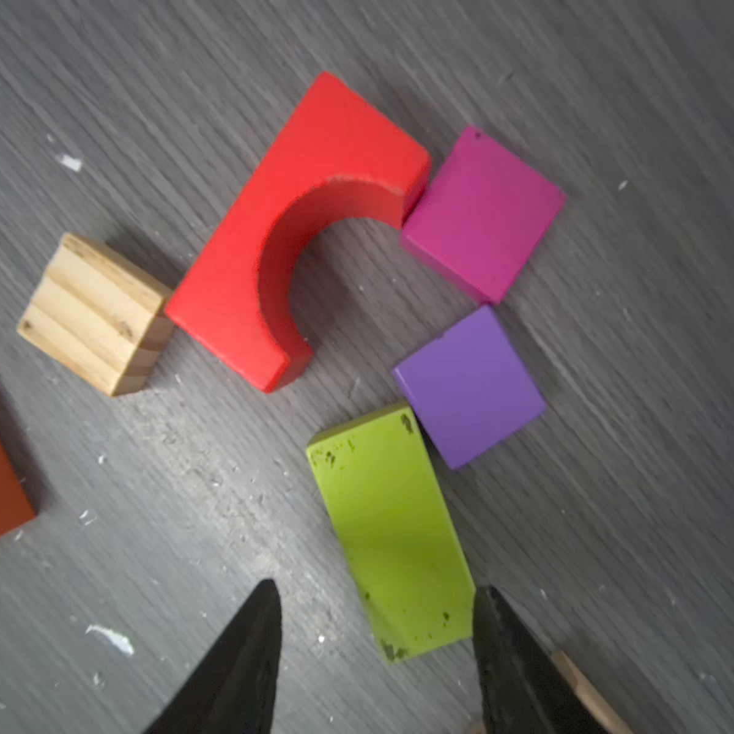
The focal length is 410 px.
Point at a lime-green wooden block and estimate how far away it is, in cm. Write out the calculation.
Location: (372, 462)
Opposite edges: (355, 420), (437, 647)
Size in the image = √((437 - 355)² + (647 - 420)²) = 241 px
Real size ≈ 6.1 cm
Distance from the camera = focal length · real size / size in the image = 410 · 6.1 / 241 = 10.4 cm
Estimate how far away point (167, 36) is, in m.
0.115
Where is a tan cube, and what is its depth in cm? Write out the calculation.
Location: (94, 319)
Opposite edges: (66, 366), (134, 265)
Size in the image = √((134 - 66)² + (366 - 265)²) = 122 px
Real size ≈ 3.0 cm
Distance from the camera = focal length · real size / size in the image = 410 · 3.0 / 122 = 10.1 cm
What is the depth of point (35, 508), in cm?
12.6
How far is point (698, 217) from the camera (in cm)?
11.4
